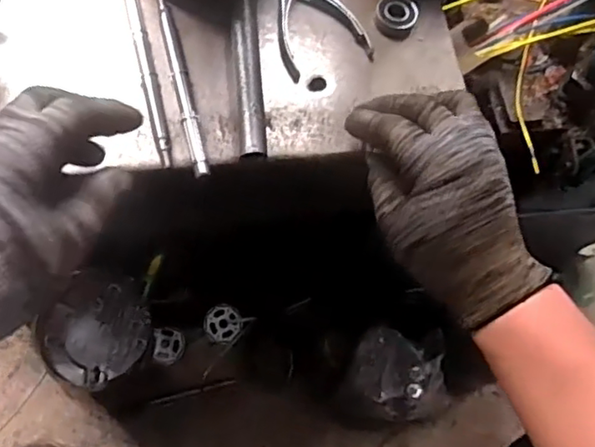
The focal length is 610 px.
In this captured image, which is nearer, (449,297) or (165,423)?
(449,297)

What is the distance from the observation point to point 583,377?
1.159 feet

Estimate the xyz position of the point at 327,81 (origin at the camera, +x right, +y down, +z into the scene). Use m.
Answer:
(0.023, -0.113, 0.484)

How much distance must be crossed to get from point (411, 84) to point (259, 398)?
49.0 centimetres

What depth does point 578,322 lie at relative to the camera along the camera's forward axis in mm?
377

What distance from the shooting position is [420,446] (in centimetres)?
83.7

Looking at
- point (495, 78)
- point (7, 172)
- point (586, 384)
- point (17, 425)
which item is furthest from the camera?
point (17, 425)

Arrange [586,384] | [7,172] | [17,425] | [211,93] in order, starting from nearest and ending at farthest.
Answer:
[7,172]
[586,384]
[211,93]
[17,425]

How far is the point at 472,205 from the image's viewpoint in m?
0.38

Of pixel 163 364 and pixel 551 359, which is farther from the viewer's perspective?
pixel 163 364

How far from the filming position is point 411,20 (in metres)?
0.50

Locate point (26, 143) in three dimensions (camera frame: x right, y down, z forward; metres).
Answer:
(-0.125, -0.037, 0.270)

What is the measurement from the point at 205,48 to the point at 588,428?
1.169ft

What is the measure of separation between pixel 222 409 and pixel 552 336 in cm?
53.2

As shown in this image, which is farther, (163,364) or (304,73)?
(163,364)

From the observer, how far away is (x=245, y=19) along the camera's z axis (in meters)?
0.47

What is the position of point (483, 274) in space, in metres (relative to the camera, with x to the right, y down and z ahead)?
(0.109, 0.029, 0.379)

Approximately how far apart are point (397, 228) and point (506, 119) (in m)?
0.27

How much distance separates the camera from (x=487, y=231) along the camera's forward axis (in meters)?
0.38

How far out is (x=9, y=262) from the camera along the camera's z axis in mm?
261

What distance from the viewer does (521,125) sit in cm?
59.4

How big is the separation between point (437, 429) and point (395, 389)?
116mm

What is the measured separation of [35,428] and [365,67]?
60.7cm
